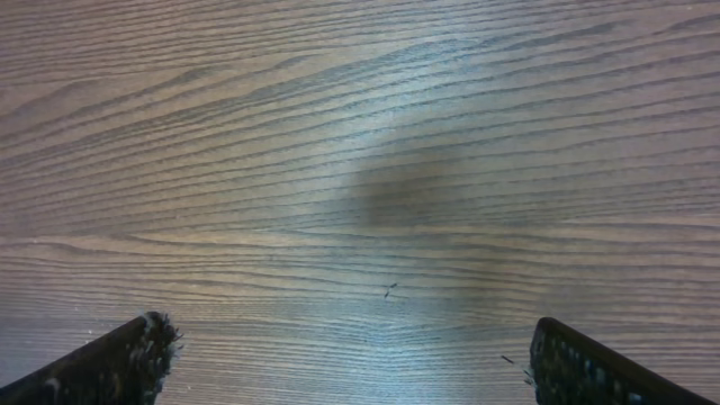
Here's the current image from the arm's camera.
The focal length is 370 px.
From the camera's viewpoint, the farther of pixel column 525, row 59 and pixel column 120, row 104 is pixel column 120, row 104.
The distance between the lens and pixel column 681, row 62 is 211mm.
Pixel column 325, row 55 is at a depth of 242mm.
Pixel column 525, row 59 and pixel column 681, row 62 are 86mm apart.
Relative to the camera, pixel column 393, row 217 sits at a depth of 252mm.
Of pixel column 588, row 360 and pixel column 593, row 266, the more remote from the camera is pixel column 593, row 266.
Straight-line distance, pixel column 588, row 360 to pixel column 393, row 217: 182mm.
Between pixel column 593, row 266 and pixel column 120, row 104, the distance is 352mm.
